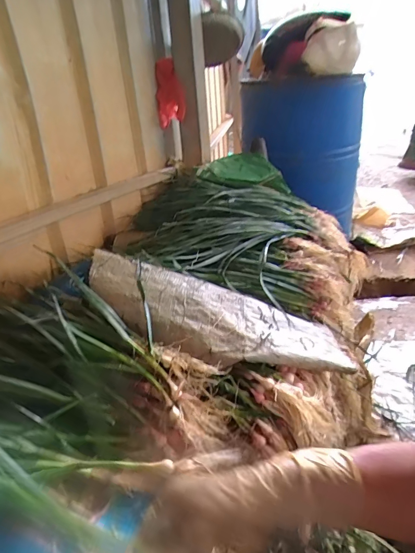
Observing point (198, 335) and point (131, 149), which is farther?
point (131, 149)

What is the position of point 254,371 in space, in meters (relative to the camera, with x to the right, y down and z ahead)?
(0.073, 0.147, 0.567)

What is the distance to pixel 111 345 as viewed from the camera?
0.568 metres

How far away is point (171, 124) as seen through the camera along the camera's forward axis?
1.308m

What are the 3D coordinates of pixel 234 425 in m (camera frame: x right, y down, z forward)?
(0.038, 0.212, 0.518)

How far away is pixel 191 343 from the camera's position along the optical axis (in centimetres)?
58.3

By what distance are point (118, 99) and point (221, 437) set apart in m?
1.029

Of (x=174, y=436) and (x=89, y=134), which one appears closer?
(x=174, y=436)

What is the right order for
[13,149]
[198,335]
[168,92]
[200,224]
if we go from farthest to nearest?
[168,92]
[200,224]
[13,149]
[198,335]

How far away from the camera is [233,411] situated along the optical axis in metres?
0.527

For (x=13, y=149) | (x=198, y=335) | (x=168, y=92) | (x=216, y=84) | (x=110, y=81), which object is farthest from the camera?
(x=216, y=84)

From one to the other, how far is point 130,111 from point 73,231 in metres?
0.449

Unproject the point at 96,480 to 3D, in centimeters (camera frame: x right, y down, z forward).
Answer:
(-13.5, 24.9, 44.4)

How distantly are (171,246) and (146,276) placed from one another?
0.627 ft

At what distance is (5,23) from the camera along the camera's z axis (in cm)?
75.7

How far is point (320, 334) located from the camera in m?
0.698

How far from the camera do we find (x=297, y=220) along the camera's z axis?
3.317ft

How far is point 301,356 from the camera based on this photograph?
60.6 centimetres

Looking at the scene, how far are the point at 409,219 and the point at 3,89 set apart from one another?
7.392 feet

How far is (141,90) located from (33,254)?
2.342 feet

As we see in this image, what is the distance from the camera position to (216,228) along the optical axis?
0.924 meters

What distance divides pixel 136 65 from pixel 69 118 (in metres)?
0.379
